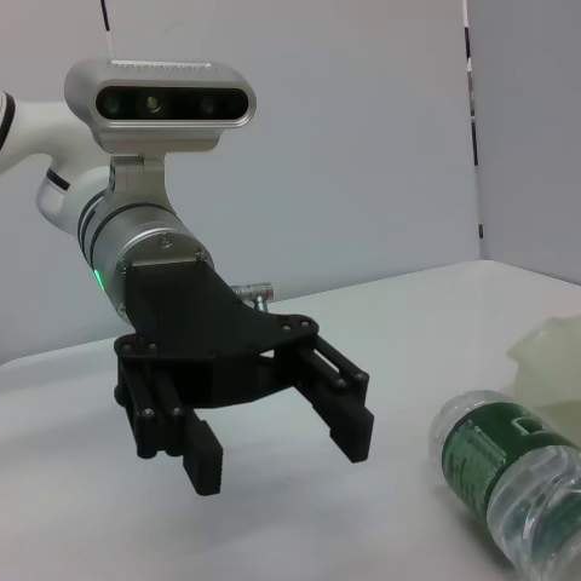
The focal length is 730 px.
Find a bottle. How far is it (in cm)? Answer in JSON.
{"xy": [523, 478], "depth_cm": 32.8}
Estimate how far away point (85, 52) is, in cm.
78.2
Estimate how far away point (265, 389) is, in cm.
29.8
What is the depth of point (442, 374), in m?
0.590
